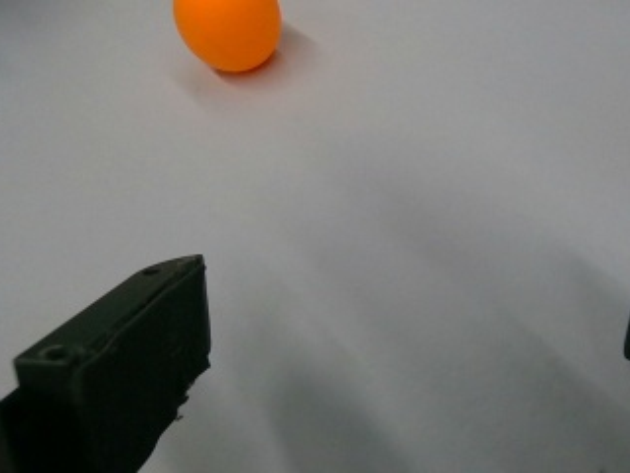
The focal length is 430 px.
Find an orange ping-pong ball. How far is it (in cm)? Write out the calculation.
Pixel: (231, 28)
Opposite edges: (182, 36), (278, 36)
Apparent size = 278 - 182 = 96 px
True size ≈ 3.6 cm
Depth = focal length × true size / apparent size = 430 × 3.6 / 96 = 16.1 cm
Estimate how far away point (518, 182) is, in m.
0.141
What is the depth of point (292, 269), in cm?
13.0
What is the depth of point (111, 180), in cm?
15.3
